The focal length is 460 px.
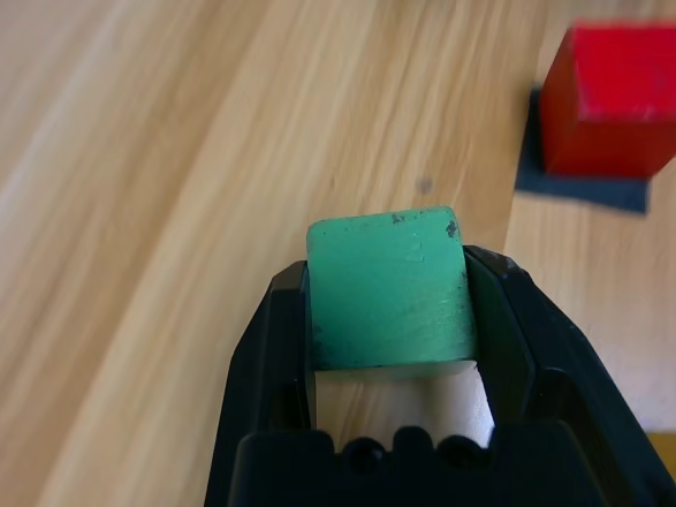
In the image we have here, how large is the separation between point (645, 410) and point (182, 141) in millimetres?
215

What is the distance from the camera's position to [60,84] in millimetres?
229

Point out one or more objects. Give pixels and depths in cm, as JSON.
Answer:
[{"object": "green block", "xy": [387, 288], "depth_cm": 12.1}]

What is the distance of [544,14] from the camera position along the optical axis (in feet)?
0.730

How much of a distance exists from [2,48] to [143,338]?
0.608ft

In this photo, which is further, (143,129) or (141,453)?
(143,129)

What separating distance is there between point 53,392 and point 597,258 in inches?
8.55

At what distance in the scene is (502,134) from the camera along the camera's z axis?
7.92 inches

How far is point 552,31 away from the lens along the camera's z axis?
0.219 metres

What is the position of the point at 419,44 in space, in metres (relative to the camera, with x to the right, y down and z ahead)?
(0.040, -0.102, 0.221)

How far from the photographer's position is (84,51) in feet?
0.772

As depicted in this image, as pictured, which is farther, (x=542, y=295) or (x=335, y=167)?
(x=335, y=167)

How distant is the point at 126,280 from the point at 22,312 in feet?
0.151

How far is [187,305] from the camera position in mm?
183

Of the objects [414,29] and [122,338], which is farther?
[414,29]

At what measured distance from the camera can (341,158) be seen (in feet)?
0.666

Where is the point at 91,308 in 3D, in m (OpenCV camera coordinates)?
(-0.103, 0.023, 0.185)

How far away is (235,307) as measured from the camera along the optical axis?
0.595 feet
